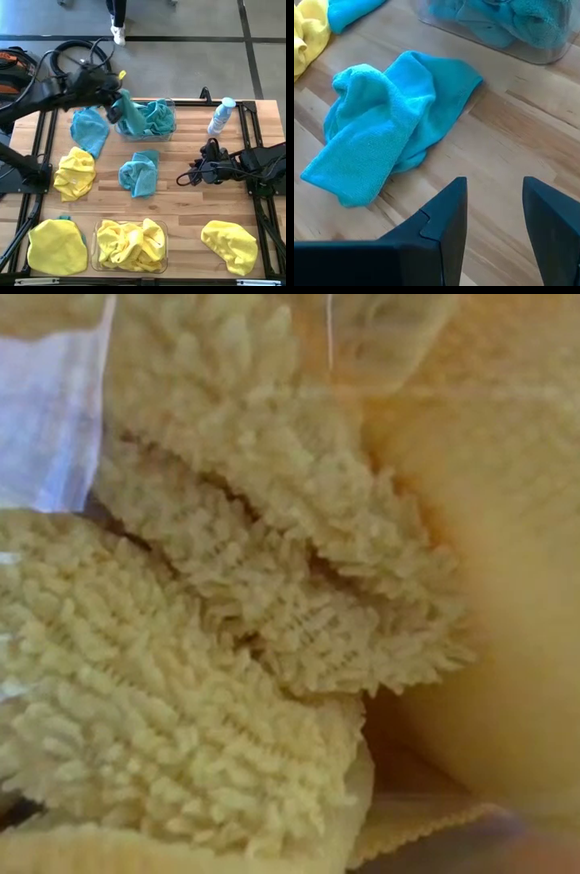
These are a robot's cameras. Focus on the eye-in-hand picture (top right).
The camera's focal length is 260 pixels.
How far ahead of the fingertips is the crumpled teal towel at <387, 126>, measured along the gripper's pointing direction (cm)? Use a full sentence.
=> The fingertips would draw even with the crumpled teal towel at <387, 126> after a forward move of 15.3 centimeters.
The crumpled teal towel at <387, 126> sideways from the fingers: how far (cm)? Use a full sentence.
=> The arm's lateral step to align the jaws with the crumpled teal towel at <387, 126> is 9.8 centimeters to the left.
